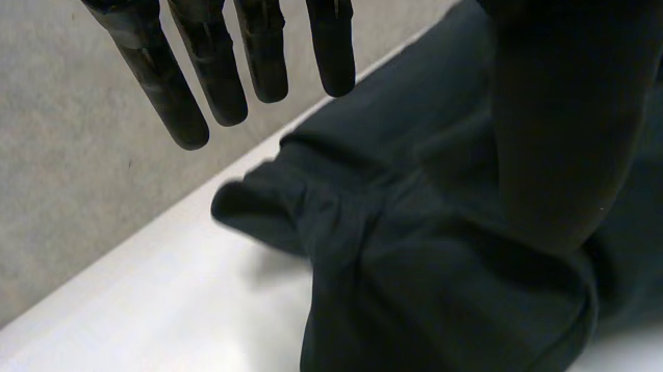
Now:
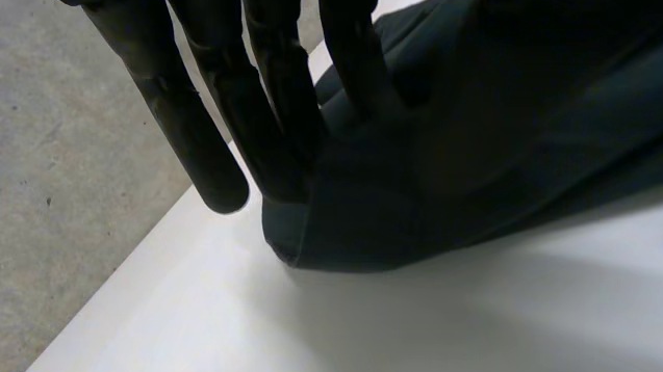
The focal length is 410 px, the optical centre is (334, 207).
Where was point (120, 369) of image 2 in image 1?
[154, 270]
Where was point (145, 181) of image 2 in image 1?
[190, 163]
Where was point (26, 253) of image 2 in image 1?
[110, 192]
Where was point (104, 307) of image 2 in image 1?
[149, 237]
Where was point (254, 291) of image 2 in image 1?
[228, 247]
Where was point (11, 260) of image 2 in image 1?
[101, 195]
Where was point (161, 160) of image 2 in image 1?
[204, 152]
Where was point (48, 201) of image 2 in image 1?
[130, 163]
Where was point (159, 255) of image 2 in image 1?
[188, 215]
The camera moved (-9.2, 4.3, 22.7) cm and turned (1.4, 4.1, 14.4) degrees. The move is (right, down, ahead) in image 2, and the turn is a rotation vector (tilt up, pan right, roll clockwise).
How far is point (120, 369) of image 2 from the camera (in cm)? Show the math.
In image 1: (154, 270)
Lens distortion: small
With the camera's turn undone = (154, 270) rotated by (-1.4, -4.1, -14.4) degrees = (141, 331)
Disparity in y = 331 - 369 = -38 px
Pixels from centre = 331 - 207 = 124 px
Depth = (focal length * move down - pixels from centre * move ahead) / disparity = (410 * 4.3 - 124 * 22.7) / (-38) = (1763 - 2814.8) / (-38) = -1051.8 / (-38) = 27.7 cm
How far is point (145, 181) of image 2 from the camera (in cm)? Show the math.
In image 1: (190, 163)
Lens distortion: small
With the camera's turn undone = (190, 163) rotated by (-1.4, -4.1, -14.4) degrees = (151, 214)
Disparity in y = 214 - 181 = 33 px
Pixels from centre = 214 - 207 = 7 px
Depth = (focal length * move down - pixels from centre * move ahead) / disparity = (410 * 4.3 - 7 * 22.7) / 33 = (1763 - 158.9) / 33 = 1604.1 / 33 = 48.6 cm
